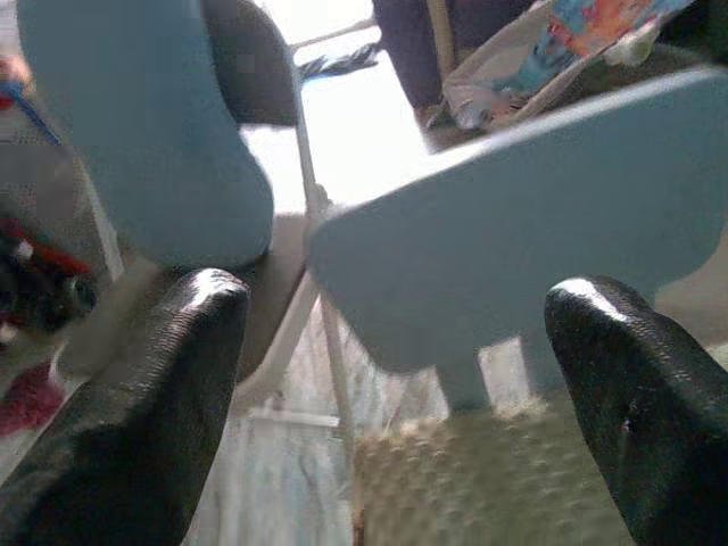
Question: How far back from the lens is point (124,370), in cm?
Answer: Point (124,370) appears at a camera distance of 6.5 cm.

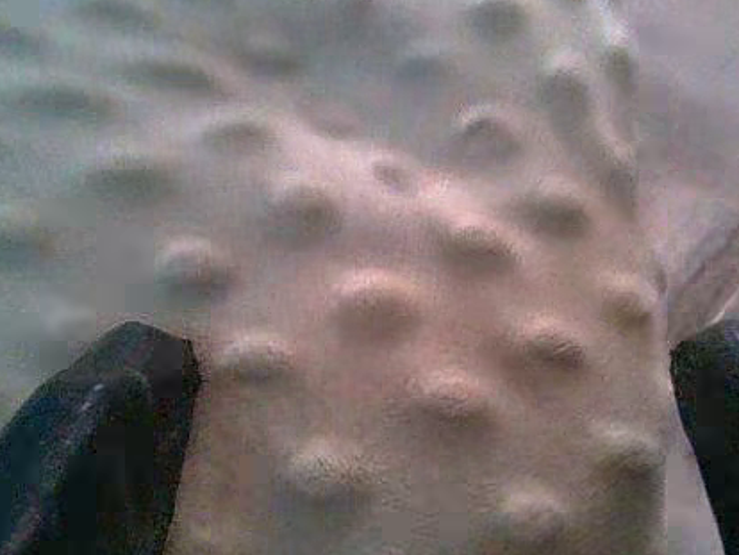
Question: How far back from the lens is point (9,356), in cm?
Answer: Point (9,356) appears at a camera distance of 9.6 cm.

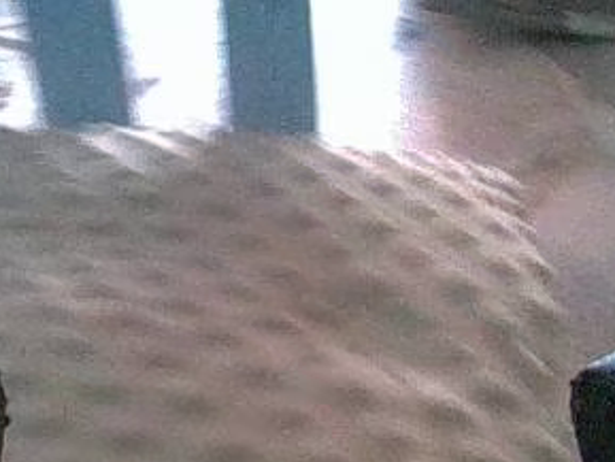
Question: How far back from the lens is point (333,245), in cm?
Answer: Point (333,245) appears at a camera distance of 28.3 cm.

